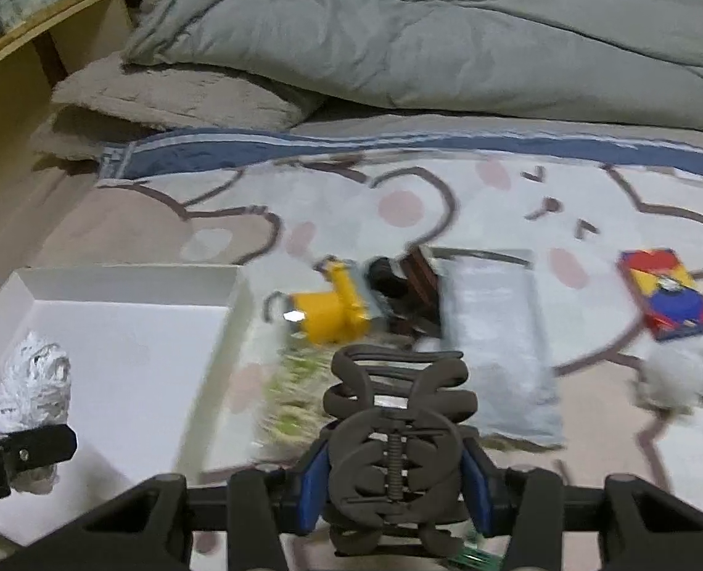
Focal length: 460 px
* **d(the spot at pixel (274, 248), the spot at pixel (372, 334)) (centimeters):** 17.2
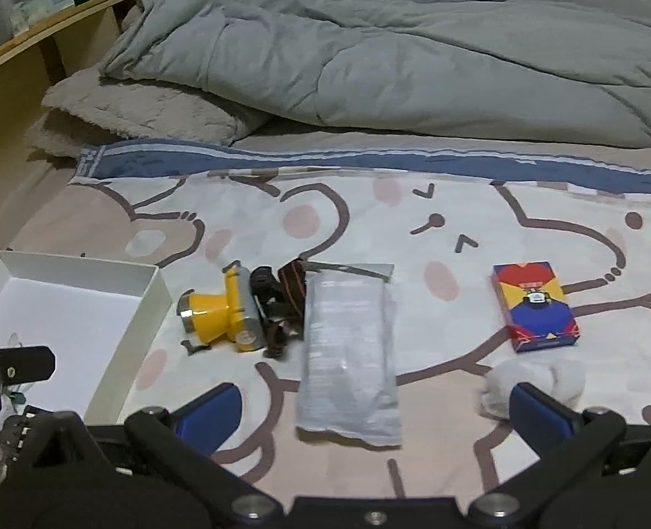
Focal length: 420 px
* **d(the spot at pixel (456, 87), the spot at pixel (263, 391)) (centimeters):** 50.7
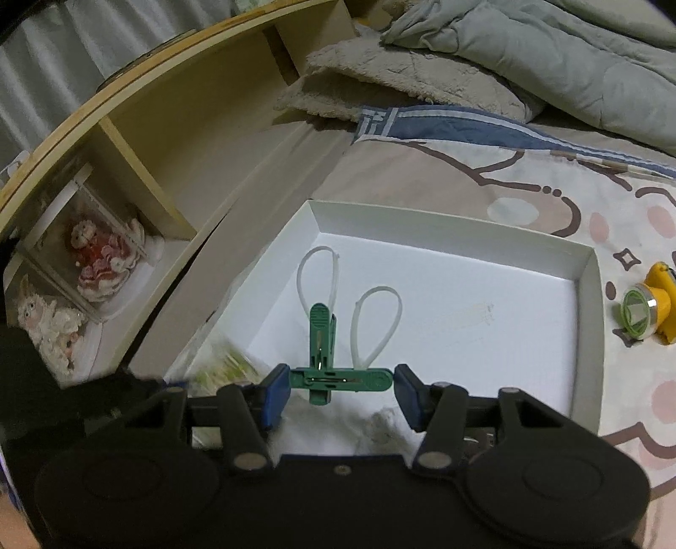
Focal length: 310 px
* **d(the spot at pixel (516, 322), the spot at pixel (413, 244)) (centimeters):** 13.7
